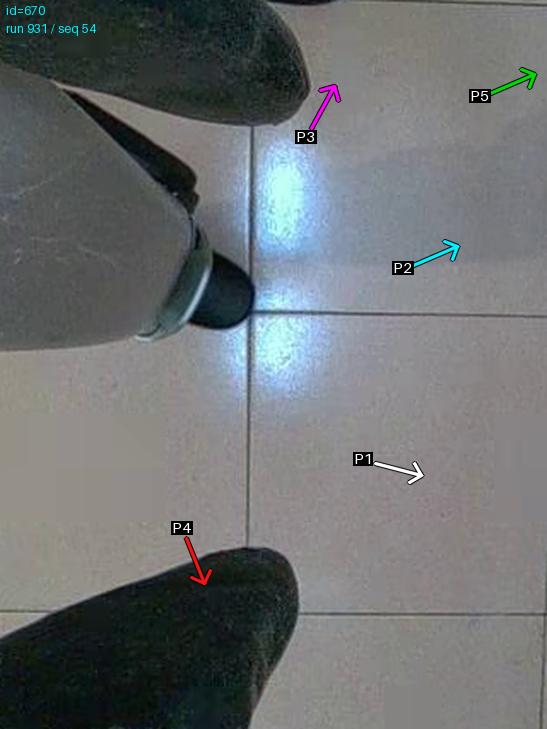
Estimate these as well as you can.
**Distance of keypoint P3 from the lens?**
604 mm

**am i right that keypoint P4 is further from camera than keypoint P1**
no

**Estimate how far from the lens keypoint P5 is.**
594 mm

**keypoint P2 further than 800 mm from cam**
no

